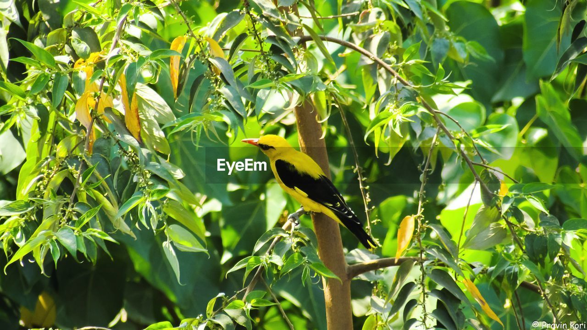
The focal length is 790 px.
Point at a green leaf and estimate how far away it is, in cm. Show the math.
Pixel: (558, 119)
Endpoints: (540, 83), (580, 158)
Span in pixels = √((580 − 540)² + (158 − 83)²) = 85 px
Physical span ≈ 14.7 cm
Distance from the camera = focal length × physical span ÷ span in pixels = 790 × 14.7 ÷ 85 = 136.6 cm
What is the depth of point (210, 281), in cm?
138.9
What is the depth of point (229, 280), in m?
1.415
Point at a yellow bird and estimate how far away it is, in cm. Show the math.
Pixel: (308, 184)
Endpoints: (259, 138), (374, 247)
Span in pixels = √((374 − 259)² + (247 − 138)²) = 158 px
Physical span ≈ 23.0 cm
Distance from the camera = focal length × physical span ÷ span in pixels = 790 × 23.0 ÷ 158 = 115.0 cm
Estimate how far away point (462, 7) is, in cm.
146.2
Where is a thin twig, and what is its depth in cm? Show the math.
Pixel: (431, 113)
Endpoints: (321, 35), (556, 317)
Span in pixels = √((556 − 321)² + (317 − 35)²) = 367 px
Physical span ≈ 43.5 cm
Distance from the camera = focal length × physical span ÷ span in pixels = 790 × 43.5 ÷ 367 = 93.6 cm
